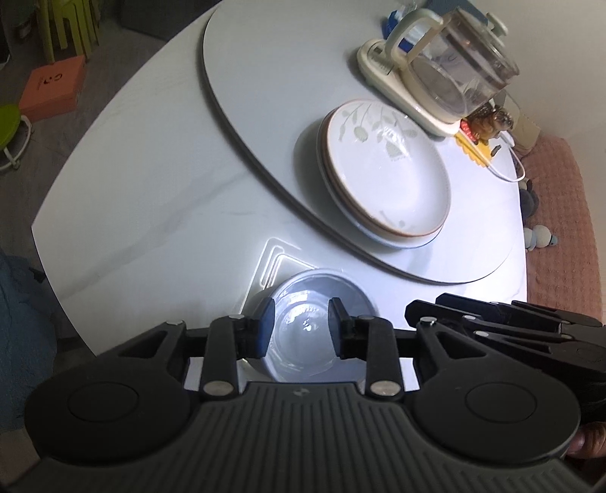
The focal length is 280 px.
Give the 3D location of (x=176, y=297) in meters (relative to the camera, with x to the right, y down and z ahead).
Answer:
(-0.122, 0.059, 0.254)

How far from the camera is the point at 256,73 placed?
35.0cm

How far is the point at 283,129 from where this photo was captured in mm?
334

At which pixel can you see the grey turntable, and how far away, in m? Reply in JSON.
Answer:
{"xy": [265, 76], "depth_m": 0.353}

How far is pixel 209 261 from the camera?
0.907 feet

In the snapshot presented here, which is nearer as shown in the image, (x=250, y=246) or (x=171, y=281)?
(x=171, y=281)

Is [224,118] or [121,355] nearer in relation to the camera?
[121,355]

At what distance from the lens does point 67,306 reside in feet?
0.669

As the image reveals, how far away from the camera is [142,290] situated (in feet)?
0.796

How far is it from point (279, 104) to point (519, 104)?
199.9cm

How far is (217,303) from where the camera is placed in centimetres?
26.7

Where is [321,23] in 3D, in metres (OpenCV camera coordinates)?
(0.039, -0.441, 0.467)

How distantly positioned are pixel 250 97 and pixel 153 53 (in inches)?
55.96

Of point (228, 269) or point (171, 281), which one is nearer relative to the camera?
point (171, 281)

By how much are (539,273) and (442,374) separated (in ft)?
5.586

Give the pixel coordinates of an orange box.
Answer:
(49, 87)

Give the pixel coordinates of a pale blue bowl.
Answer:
[303,334]

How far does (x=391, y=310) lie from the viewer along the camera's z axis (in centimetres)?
33.6

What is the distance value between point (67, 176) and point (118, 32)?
5.635 ft

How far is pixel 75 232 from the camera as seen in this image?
227 millimetres
